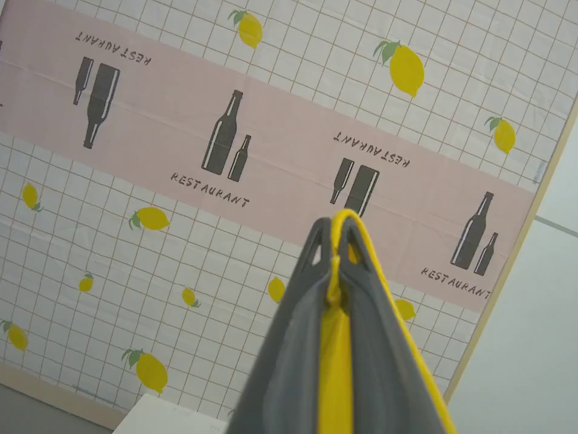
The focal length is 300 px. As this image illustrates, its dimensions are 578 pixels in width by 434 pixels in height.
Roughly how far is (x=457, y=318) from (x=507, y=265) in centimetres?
16.7

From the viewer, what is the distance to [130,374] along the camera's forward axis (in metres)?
0.740

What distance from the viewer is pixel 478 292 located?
0.634 m

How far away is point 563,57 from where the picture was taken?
53.8 cm

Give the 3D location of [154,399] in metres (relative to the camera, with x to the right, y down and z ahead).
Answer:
(-0.319, 0.433, 0.738)

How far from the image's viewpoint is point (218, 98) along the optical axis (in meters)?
0.621

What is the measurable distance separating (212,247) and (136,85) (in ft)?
1.226

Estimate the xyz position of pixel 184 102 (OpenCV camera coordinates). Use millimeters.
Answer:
(-216, -240, 629)

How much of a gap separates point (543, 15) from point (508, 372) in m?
0.929

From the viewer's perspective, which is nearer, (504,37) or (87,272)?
(504,37)

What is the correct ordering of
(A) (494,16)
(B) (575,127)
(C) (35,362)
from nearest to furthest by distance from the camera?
(A) (494,16), (B) (575,127), (C) (35,362)

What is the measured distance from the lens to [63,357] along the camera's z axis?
75.3 cm

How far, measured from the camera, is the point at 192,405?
2.412ft

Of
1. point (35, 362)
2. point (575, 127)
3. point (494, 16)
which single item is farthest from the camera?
point (35, 362)

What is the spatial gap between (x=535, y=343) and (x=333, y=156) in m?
0.805

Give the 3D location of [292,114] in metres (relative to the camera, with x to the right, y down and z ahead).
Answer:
(0.007, -0.216, 0.613)

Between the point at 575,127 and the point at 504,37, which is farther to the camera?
the point at 575,127

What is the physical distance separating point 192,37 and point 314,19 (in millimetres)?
251

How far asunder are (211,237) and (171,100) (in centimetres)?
30.0

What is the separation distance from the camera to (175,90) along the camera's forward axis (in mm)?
627

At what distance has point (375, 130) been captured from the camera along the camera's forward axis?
60.2 cm

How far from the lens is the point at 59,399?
774 millimetres

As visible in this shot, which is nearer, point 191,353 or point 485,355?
point 191,353
